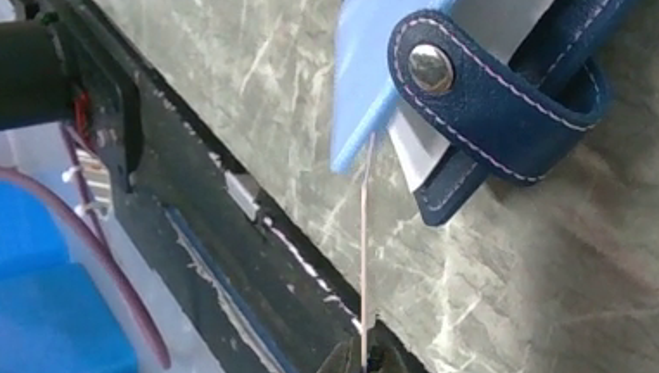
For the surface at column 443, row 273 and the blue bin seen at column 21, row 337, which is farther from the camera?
blue bin seen at column 21, row 337
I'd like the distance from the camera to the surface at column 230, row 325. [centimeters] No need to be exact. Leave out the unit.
37
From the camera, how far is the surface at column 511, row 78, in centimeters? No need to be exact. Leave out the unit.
14
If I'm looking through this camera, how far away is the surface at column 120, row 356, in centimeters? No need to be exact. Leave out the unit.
56
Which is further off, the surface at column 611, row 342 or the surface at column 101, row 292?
surface at column 101, row 292
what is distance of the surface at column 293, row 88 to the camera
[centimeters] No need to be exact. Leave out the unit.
27
